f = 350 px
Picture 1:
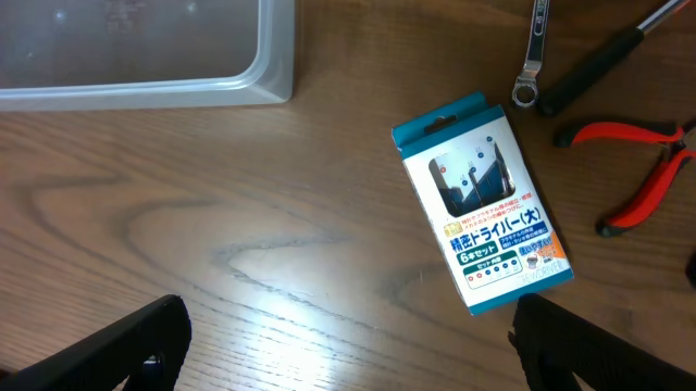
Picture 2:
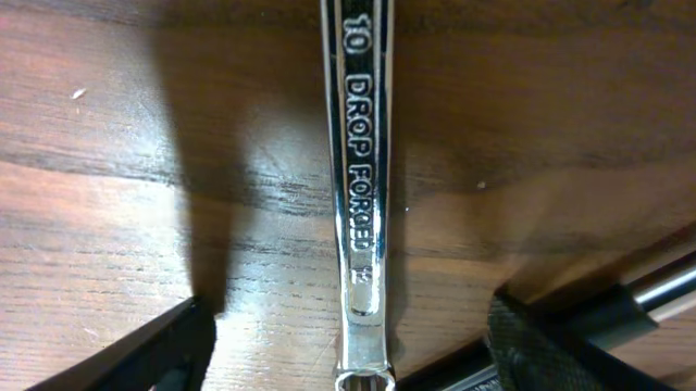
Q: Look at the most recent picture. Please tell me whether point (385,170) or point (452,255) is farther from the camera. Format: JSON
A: {"result": "point (452,255)"}
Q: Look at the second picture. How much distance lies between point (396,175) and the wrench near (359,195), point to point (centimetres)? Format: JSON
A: {"result_cm": 0.9}
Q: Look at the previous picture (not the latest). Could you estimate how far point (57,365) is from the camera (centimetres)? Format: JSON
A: {"result_cm": 5.7}
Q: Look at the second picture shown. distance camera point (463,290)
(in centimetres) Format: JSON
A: {"result_cm": 9.2}
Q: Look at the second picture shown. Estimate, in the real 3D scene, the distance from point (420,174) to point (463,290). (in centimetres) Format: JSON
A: {"result_cm": 3.9}
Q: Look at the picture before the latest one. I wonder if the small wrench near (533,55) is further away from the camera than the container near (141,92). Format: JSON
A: {"result": true}
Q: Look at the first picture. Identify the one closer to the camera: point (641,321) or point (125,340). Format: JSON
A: {"result": "point (125,340)"}
